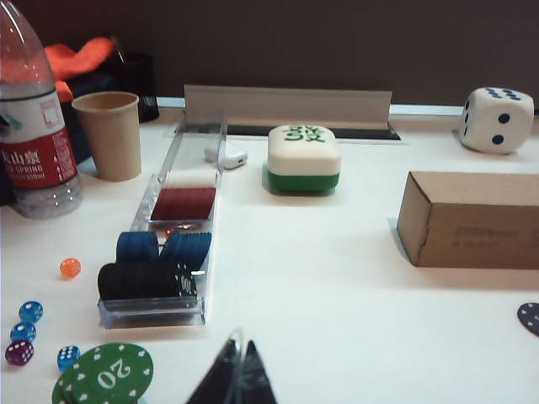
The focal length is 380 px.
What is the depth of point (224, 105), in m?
0.69
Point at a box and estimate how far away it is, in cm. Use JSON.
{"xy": [461, 219], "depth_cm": 32.9}
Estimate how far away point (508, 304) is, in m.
0.32
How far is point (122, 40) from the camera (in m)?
0.67
